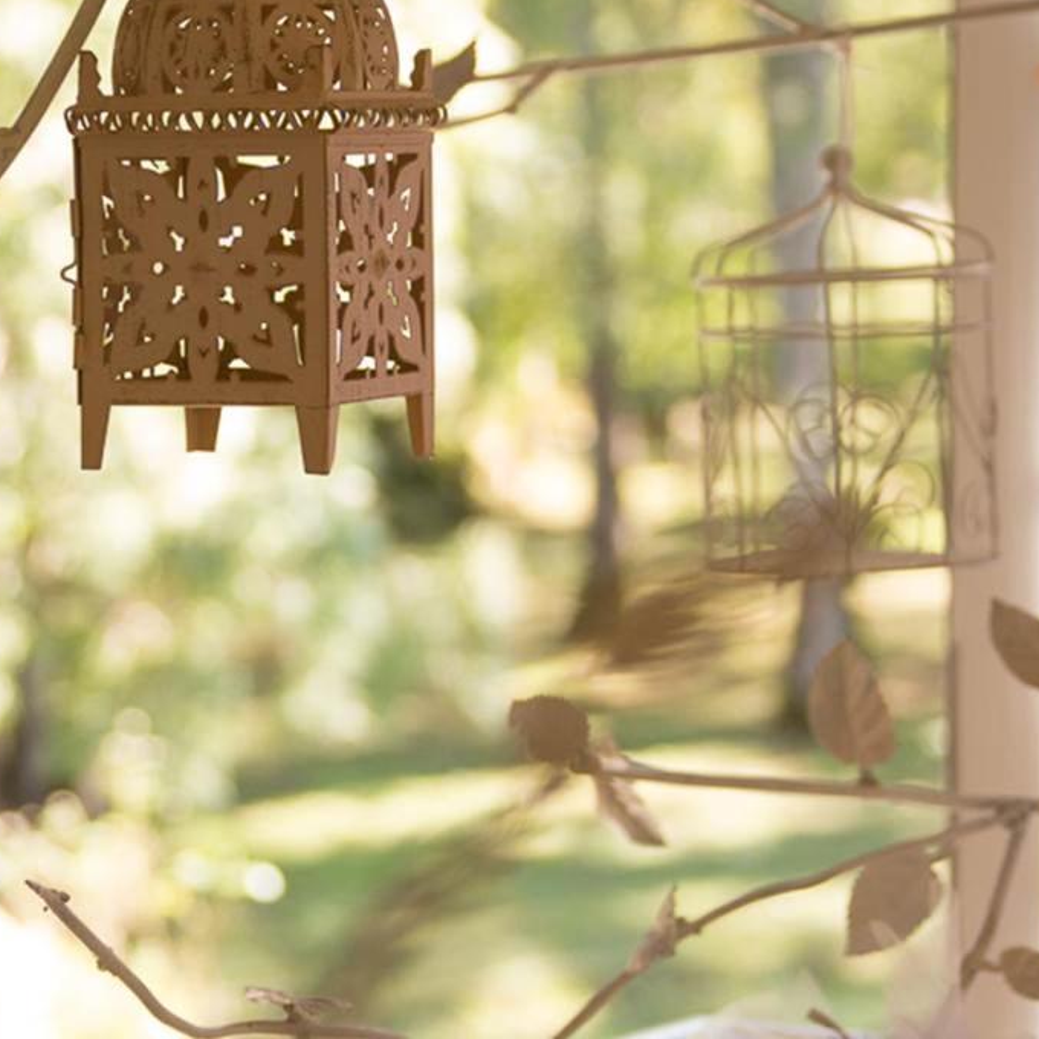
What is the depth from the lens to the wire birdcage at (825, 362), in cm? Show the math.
Opposite edges: (833, 146), (833, 576)
Actual size across the view: about 17.8 cm
Apparent size = 576 - 146 = 430 px
Focal length: about 5110 px
Depth = focal length * actual size / apparent size = 5110 * 17.8 / 430 = 211.5 cm
